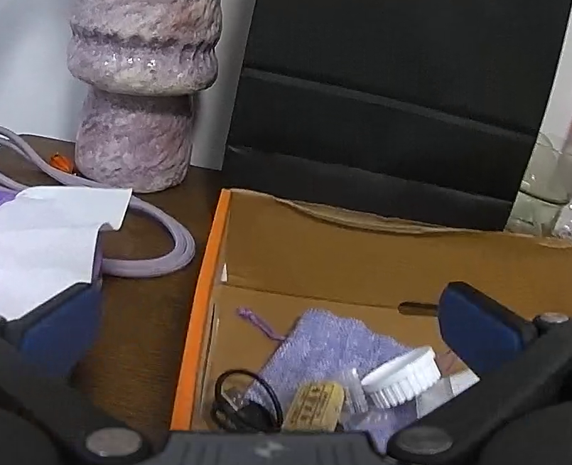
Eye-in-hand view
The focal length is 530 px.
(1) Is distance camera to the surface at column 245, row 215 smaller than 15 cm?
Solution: No.
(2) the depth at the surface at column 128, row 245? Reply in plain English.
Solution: 38.3 cm, roughly.
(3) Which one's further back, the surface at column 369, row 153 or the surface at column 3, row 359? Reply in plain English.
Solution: The farther one is the surface at column 369, row 153.
